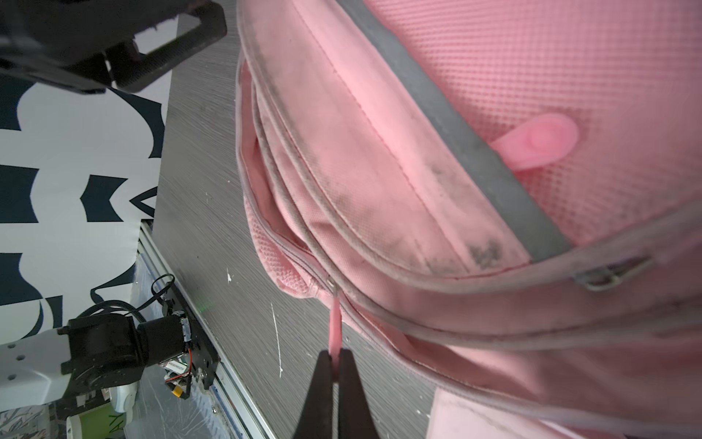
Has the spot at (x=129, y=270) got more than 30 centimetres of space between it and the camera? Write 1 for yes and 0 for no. 1
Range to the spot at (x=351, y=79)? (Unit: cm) It's 10 centimetres away.
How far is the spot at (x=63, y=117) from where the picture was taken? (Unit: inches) It's roughly 17 inches from the lens.
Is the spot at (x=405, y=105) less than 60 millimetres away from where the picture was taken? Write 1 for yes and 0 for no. 0
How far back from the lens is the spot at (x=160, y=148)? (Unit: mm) I'd estimate 562 millimetres.
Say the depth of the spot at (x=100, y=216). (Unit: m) It's 0.53 metres away.
